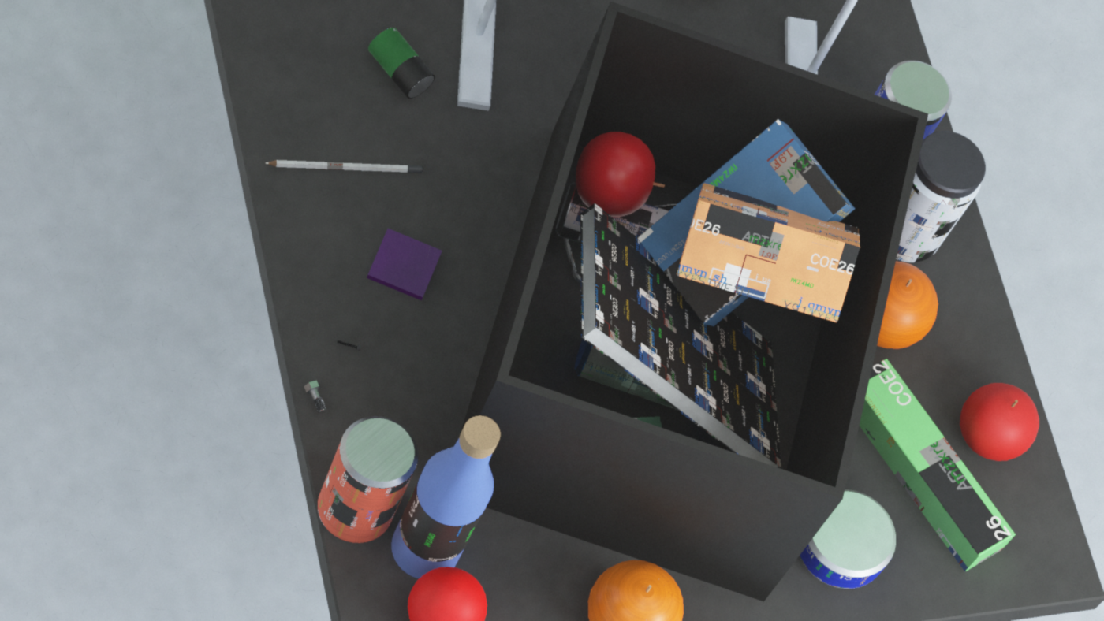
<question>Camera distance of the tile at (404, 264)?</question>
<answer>about 265 cm</answer>
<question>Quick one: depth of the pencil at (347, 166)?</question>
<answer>about 268 cm</answer>
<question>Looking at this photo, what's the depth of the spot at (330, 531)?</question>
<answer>about 251 cm</answer>
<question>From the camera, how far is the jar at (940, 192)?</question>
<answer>about 268 cm</answer>
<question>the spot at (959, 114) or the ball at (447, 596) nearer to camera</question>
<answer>the ball at (447, 596)</answer>
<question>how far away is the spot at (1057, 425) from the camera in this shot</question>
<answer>about 356 cm</answer>
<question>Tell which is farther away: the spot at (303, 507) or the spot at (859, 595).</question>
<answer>the spot at (303, 507)</answer>
